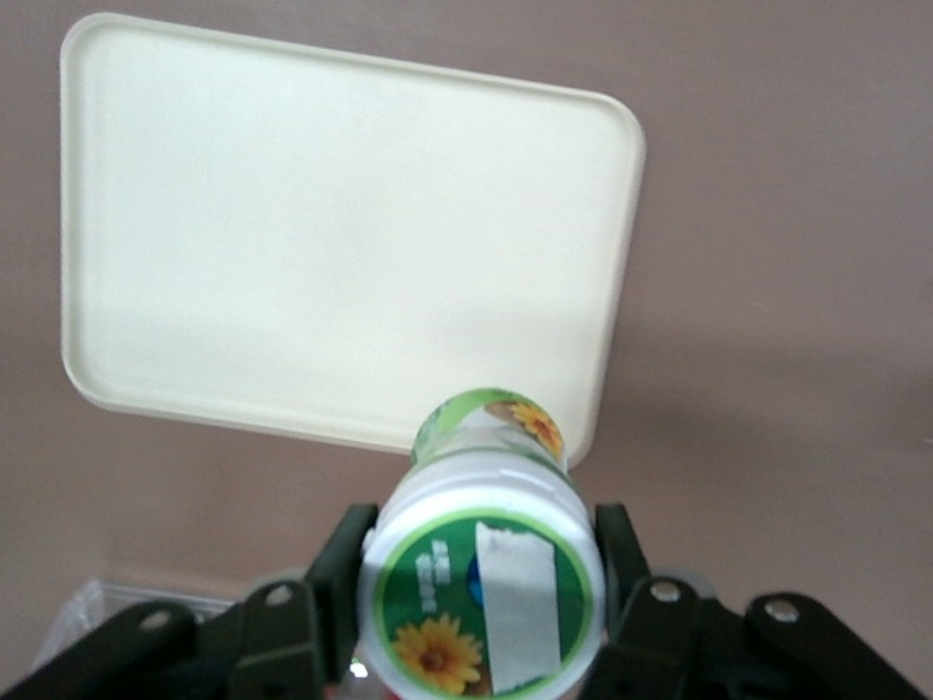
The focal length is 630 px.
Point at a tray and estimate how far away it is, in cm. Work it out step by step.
Position in the image: (342, 228)
Edges: (61, 202), (617, 294)
Size in the image = sqrt((617 - 61)^2 + (294 - 202)^2) = 564 px
Real size ≈ 39.0 cm
Depth = focal length * real size / size in the image = 630 * 39.0 / 564 = 43.6 cm
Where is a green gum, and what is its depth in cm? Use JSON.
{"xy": [482, 562], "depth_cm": 12.9}
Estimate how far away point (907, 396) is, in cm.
46.1
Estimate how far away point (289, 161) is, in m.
0.422
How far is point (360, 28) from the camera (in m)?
0.405
